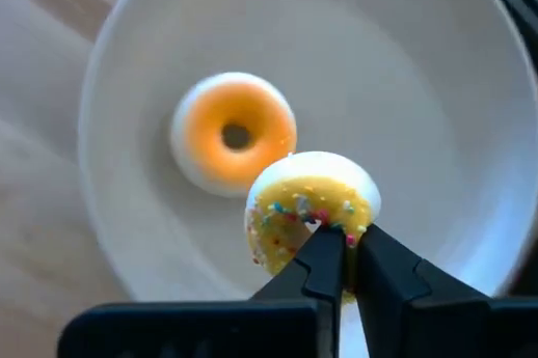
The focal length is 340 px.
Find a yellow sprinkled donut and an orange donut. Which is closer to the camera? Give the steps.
Yellow sprinkled donut: pixel (314, 188), depth ≈ 9.2 cm
Orange donut: pixel (233, 124), depth ≈ 13.8 cm
Compare the depths: 9.2 < 13.8
Closer: yellow sprinkled donut
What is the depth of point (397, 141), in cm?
17.5
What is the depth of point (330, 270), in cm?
6.9
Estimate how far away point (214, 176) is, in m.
0.13
